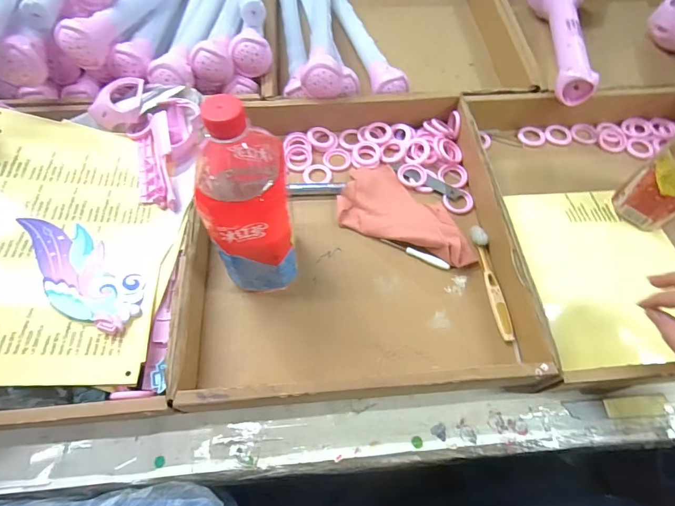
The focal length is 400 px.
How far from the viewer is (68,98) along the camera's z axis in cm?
52.3

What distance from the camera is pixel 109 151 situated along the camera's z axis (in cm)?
47.8

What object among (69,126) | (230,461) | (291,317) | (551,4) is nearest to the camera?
(230,461)

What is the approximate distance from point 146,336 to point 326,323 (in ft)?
0.589

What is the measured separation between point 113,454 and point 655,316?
516mm

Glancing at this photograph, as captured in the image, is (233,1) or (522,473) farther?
(233,1)

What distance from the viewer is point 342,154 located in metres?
0.540

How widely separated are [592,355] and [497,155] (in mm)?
279

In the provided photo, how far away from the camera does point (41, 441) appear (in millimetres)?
369

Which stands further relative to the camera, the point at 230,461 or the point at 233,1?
the point at 233,1

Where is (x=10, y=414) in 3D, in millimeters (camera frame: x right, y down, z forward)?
(-272, 134, 331)

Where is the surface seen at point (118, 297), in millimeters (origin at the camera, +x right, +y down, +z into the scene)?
(-218, 44, 395)

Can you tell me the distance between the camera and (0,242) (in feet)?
1.329

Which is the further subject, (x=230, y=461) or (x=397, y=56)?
(x=397, y=56)

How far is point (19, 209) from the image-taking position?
0.426m

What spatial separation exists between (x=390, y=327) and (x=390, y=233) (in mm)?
111

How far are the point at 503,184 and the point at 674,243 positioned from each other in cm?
20.9

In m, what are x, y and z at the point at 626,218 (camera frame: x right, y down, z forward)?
(0.356, -0.042, 0.492)

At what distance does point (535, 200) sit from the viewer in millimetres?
502

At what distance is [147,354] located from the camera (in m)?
0.381

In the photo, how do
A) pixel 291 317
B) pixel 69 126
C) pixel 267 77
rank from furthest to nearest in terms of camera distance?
pixel 267 77 → pixel 69 126 → pixel 291 317

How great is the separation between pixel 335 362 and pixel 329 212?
0.184 meters

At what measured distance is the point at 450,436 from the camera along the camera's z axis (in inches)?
15.03
